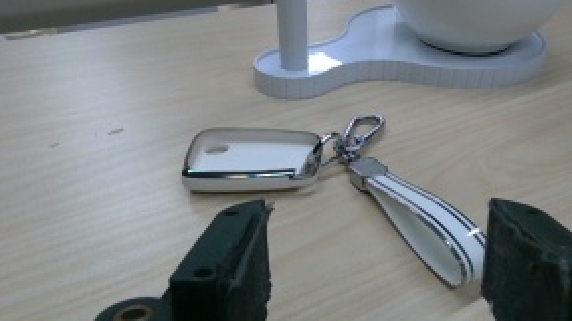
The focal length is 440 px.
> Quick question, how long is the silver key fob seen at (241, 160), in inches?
2.6 in.
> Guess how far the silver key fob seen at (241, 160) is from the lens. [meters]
Estimated at 0.213 m.
